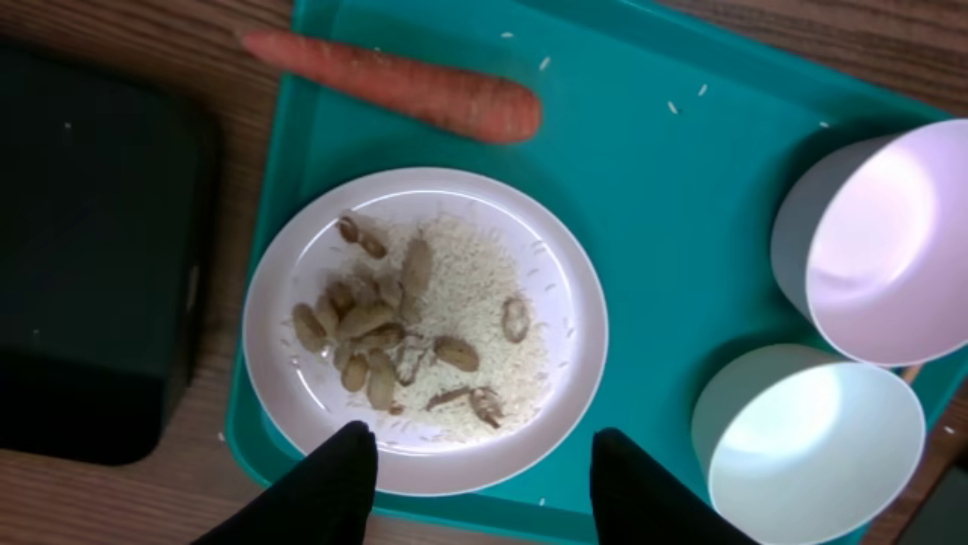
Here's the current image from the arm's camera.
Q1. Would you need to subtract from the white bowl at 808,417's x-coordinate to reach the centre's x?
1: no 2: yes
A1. 2

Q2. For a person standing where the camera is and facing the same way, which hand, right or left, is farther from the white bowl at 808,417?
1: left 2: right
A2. 1

